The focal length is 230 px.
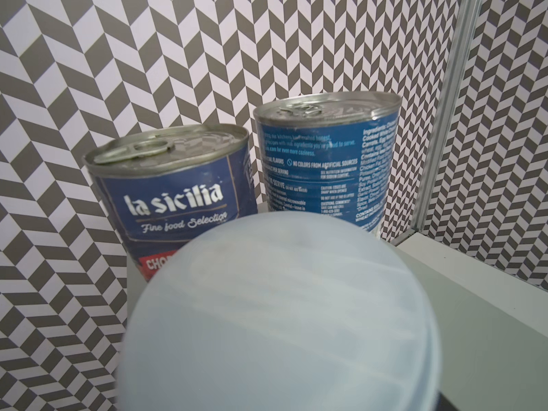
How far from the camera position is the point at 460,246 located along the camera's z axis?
73.4cm

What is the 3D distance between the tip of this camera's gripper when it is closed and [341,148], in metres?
0.09

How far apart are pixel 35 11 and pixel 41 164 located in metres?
0.13

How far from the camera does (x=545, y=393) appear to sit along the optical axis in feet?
0.31

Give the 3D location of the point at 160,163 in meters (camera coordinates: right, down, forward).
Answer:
(-0.043, -0.014, 0.091)

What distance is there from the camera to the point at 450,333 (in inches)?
4.98

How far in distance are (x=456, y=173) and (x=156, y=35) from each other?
2.636 ft

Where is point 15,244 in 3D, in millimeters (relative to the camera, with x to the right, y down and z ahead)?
(-289, 43, 268)

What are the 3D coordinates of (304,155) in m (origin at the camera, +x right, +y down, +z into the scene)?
(0.016, -0.023, 0.116)

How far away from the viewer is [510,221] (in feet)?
1.98

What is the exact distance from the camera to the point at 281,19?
0.35m

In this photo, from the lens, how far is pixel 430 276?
0.17m

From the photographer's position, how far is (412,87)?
21.76 inches

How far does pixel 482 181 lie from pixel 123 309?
35.51 inches

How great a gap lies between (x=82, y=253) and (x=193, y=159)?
1.025ft

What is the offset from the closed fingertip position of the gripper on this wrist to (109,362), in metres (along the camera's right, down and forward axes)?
(-0.272, 0.181, 0.276)

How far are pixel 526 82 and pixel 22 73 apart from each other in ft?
2.85

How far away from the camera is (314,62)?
396mm

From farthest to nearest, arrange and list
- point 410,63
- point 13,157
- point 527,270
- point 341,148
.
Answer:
point 527,270, point 410,63, point 13,157, point 341,148

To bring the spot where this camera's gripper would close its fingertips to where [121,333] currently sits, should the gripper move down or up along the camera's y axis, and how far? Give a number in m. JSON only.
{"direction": "down", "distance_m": 0.136}

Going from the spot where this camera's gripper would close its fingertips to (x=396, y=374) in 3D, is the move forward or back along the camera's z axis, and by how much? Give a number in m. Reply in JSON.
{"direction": "back", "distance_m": 0.048}

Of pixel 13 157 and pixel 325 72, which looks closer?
pixel 13 157

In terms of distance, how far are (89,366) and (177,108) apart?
0.39 m

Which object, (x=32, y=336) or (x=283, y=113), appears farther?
(x=32, y=336)

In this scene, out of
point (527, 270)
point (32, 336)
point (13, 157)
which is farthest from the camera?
point (527, 270)

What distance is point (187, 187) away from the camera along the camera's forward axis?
9.3cm

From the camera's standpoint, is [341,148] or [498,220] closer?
[341,148]
